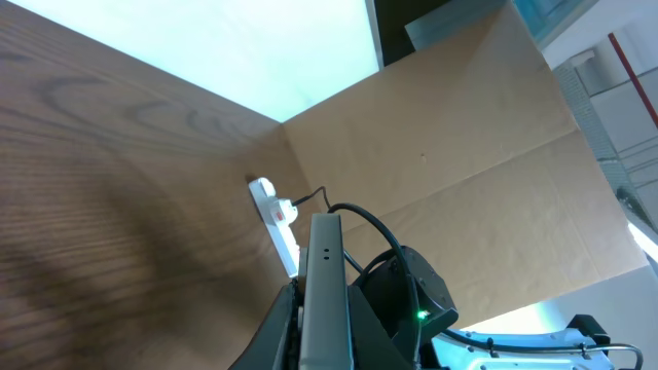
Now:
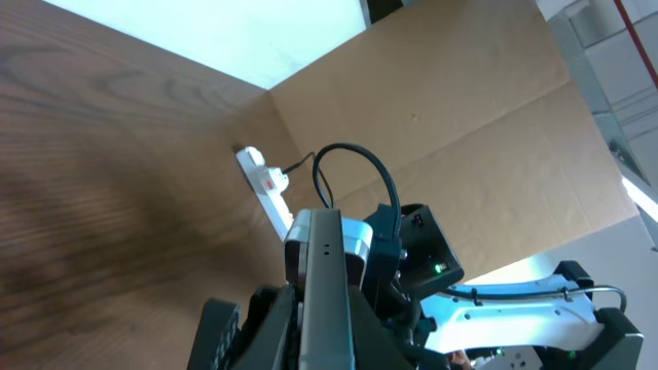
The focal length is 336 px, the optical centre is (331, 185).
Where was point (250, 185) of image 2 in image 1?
[260, 215]
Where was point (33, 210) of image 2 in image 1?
[59, 230]
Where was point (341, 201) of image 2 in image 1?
[346, 233]
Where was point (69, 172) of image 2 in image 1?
[94, 195]
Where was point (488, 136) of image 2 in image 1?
[495, 178]
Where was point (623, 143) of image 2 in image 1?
[631, 191]
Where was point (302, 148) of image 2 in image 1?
[312, 182]
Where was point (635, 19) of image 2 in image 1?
[639, 71]
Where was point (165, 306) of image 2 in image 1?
[171, 333]
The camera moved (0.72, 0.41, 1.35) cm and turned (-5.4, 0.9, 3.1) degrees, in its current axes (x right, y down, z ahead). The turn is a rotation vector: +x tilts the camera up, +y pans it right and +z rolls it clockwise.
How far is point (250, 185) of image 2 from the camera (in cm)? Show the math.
Match in image 1: (260, 215)
Lens distortion: small
Without the rotation = (260, 215) rotated by (5.4, -0.9, -3.1) degrees = (256, 187)
Parallax in x = 256 - 250 = 6 px, too small to triangulate
Depth by eye ≈ 64.4 cm
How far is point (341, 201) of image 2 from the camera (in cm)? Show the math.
Match in image 1: (346, 233)
Lens distortion: small
Without the rotation = (346, 233) rotated by (5.4, -0.9, -3.1) degrees = (342, 200)
Parallax in x = 342 - 341 = 1 px, too small to triangulate
Depth by eye ≈ 105.1 cm
